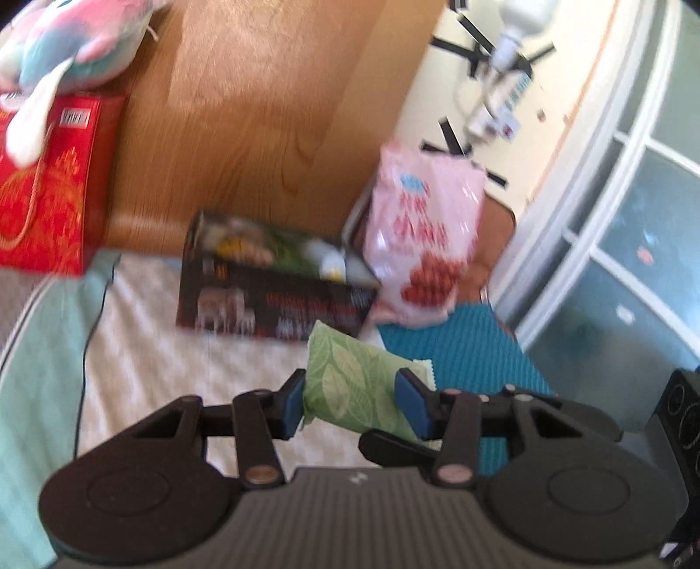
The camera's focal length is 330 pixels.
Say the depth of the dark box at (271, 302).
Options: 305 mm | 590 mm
305 mm

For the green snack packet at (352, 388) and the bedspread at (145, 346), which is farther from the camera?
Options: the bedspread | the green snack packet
the bedspread

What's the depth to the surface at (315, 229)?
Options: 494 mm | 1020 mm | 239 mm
494 mm

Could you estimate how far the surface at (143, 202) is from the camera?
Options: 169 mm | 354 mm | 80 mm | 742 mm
354 mm

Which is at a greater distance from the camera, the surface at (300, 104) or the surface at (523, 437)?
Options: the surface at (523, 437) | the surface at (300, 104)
the surface at (300, 104)

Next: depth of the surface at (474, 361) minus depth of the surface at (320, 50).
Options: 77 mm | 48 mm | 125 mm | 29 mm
125 mm

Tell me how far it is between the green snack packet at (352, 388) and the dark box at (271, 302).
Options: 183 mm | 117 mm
183 mm

